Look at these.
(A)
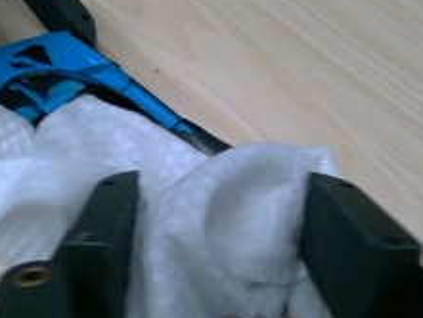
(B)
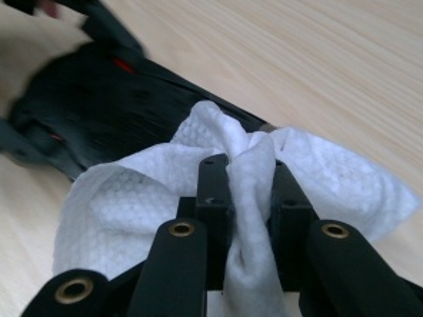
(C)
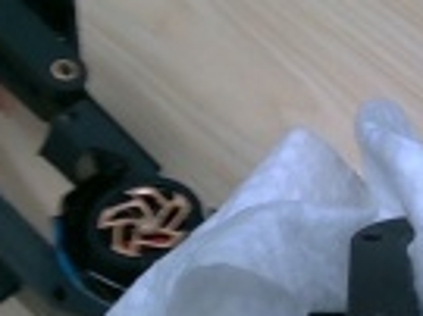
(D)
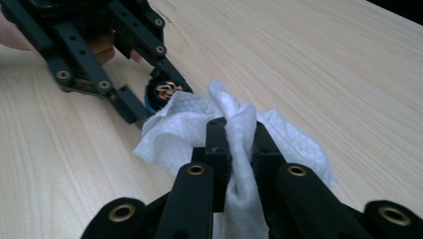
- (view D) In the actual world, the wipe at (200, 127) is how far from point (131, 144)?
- 11.5 cm
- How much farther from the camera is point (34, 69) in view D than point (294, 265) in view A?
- 14.7 cm
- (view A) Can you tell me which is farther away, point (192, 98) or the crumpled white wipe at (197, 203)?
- point (192, 98)
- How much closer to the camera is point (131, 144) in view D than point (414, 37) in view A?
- 3.1 cm
